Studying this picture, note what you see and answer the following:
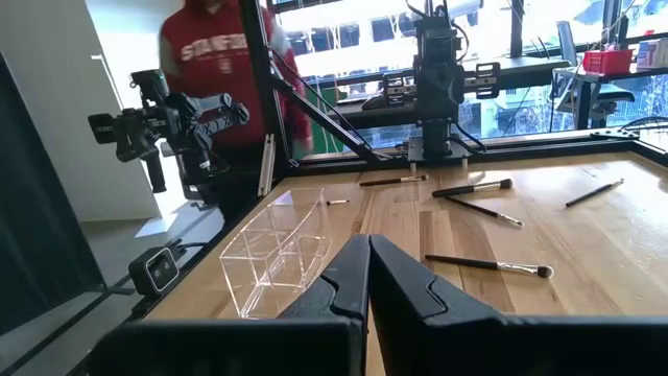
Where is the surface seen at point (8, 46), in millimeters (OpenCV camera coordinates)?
(-2277, -990, 2319)

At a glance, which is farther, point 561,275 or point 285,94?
point 285,94

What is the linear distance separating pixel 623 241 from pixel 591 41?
2.519m

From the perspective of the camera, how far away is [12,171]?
175.4cm

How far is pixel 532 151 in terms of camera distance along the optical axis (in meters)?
0.698

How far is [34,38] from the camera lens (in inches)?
89.81

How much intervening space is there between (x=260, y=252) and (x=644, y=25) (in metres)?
2.864

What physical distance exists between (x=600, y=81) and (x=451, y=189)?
226.7 centimetres

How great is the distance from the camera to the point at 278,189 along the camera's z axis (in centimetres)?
75.9

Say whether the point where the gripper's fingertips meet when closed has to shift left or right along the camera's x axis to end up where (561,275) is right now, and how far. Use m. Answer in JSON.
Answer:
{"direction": "right", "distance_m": 0.226}

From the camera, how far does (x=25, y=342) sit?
1764mm

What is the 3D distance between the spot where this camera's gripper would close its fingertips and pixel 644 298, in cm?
35.0

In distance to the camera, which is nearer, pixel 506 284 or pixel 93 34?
pixel 506 284

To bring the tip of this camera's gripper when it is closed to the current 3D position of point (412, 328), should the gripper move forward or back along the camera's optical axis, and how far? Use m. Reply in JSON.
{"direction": "back", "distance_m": 0.045}

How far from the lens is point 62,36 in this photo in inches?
89.05

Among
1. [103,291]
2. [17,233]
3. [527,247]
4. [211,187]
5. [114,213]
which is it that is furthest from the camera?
[114,213]

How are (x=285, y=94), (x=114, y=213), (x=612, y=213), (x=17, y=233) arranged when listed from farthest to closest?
(x=114, y=213)
(x=17, y=233)
(x=285, y=94)
(x=612, y=213)

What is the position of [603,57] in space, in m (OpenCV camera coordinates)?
(1.664, -0.836, 2.117)

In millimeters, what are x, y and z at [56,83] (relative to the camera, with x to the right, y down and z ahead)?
(-2024, -768, 2400)

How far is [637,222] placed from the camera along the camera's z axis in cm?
42.5

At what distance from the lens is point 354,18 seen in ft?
7.993

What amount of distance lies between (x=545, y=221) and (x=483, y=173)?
0.209m

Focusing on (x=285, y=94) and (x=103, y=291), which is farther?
(x=103, y=291)

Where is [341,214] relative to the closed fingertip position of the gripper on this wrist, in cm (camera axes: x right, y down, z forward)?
(-0.7, 2.3, 47.5)

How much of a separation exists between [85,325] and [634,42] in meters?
3.726

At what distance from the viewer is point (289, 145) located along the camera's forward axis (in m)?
0.856

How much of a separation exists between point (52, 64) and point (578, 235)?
10.320ft
